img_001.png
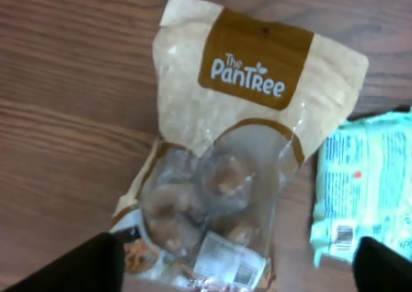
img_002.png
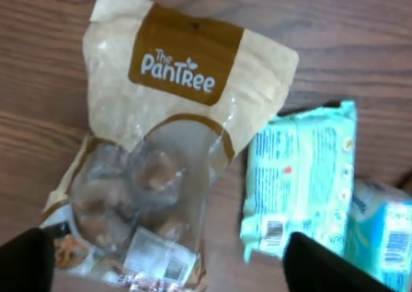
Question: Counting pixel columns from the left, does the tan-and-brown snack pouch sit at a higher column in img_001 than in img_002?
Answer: Yes.

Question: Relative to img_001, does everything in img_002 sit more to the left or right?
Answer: Left.

